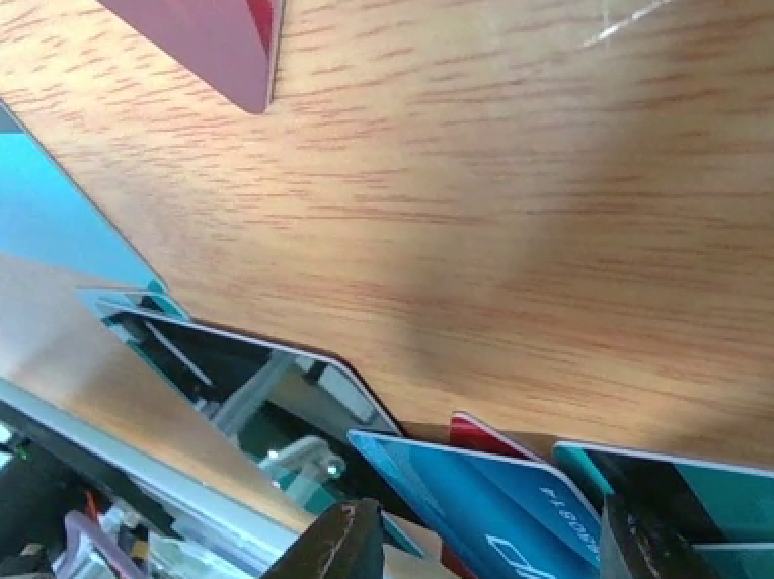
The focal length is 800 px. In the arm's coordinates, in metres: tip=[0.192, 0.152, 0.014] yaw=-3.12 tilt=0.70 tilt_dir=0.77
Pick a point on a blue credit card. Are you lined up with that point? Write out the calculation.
Blue credit card: pixel (509, 517)
Where the gripper would land if lowered straight down: (532, 480)
Error right in the picture ≈ -0.003 m
Error up in the picture ≈ -0.017 m
Picture right, in the arm's axes = (cos(yaw), sin(yaw)) = (cos(-3.12), sin(-3.12)) = (-1.000, -0.022)
Picture up, in the arm's axes = (-sin(yaw), cos(yaw)) = (0.022, -1.000)
Move = error right × picture right + error up × picture up = -0.003 × (-1.000, -0.022) + (-0.017) × (0.022, -1.000) = (0.003, 0.017) m
New position = tip + move = (0.192, 0.152) + (0.003, 0.017) = (0.195, 0.169) m
Length of the move = √(0.003² + 0.017²) = 0.017 m
Lined up (within 0.02 m)? 0.017 < 0.02, so yes
